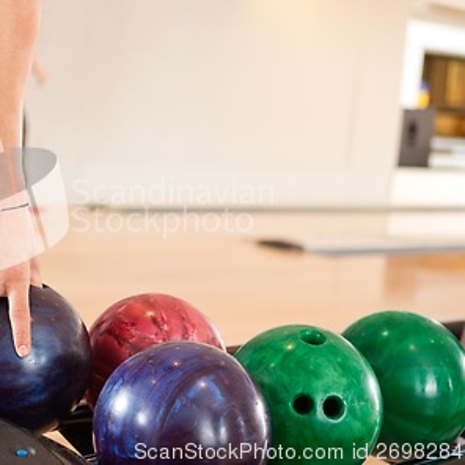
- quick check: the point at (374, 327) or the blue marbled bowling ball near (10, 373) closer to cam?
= blue marbled bowling ball near (10, 373)
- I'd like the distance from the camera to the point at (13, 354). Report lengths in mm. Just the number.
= 1954
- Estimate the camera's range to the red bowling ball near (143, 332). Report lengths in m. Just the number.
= 2.154
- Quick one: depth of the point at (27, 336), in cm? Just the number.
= 194.3
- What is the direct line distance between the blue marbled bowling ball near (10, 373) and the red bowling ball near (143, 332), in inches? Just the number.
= 11.3
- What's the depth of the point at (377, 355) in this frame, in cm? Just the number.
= 219.1
